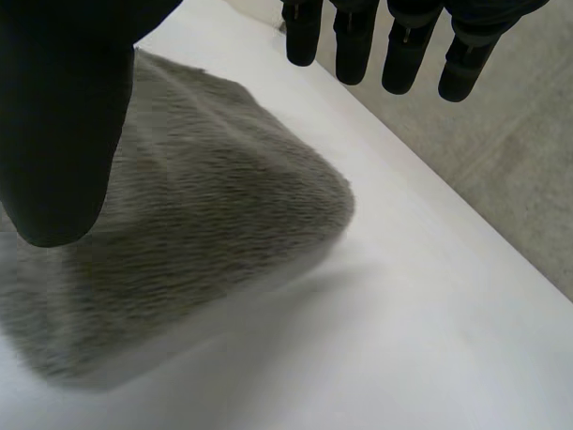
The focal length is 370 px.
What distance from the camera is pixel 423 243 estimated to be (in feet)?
1.269

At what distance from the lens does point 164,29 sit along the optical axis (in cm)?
45.0

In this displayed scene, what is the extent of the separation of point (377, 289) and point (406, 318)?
1.15 inches

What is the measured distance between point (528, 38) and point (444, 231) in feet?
1.160

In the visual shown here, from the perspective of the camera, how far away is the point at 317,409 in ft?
0.592

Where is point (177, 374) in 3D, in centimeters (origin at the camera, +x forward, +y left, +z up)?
(15.8, 4.7, -6.9)

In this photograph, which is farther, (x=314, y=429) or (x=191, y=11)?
(x=191, y=11)

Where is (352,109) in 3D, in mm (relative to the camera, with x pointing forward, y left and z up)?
(669, -119, 191)

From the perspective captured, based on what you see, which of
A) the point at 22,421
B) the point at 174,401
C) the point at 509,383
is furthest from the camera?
the point at 509,383

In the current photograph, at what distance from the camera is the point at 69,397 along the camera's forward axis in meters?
0.133

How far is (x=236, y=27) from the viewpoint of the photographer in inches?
26.04

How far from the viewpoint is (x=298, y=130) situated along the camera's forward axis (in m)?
0.434

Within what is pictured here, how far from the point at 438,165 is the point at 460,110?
10.0 centimetres

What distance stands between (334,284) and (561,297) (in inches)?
17.76

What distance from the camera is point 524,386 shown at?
0.956 feet

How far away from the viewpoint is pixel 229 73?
454 millimetres

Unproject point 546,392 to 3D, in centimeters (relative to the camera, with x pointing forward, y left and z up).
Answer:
(30.2, -21.3, -14.6)

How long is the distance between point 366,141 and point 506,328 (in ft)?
1.034

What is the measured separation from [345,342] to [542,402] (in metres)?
0.190

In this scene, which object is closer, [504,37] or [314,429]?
[314,429]

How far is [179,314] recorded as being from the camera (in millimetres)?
175

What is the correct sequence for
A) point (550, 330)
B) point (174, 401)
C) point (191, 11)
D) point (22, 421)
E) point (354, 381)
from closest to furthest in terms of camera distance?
point (22, 421)
point (174, 401)
point (354, 381)
point (550, 330)
point (191, 11)

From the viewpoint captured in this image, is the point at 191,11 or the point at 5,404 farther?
the point at 191,11
